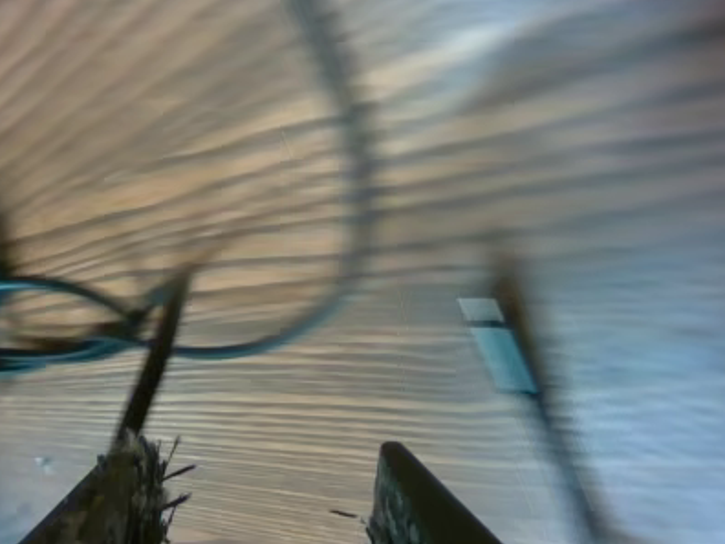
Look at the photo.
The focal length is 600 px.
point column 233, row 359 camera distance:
7.9 in.
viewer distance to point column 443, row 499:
3.0 in.
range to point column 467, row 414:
6.7 in.
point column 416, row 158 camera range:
5.5 in.
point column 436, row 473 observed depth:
7.3 in.
